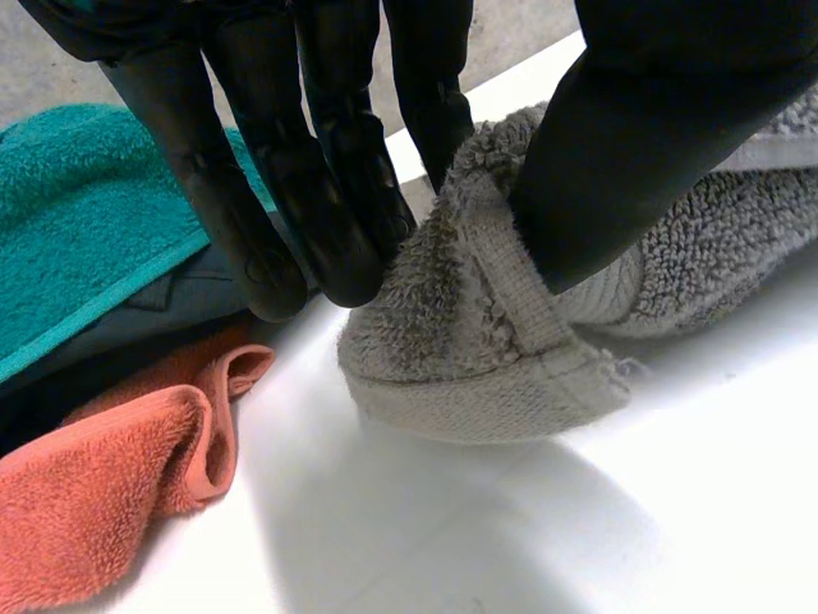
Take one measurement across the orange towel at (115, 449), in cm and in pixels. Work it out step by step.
Actual size ≈ 5.6 cm
Edge pixels: (87, 404), (160, 519)
Size in the image = √((160 - 87)² + (519 - 404)²) = 136 px
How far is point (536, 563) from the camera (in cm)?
12.6
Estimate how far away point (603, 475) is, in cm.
13.7
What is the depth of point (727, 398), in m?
0.139
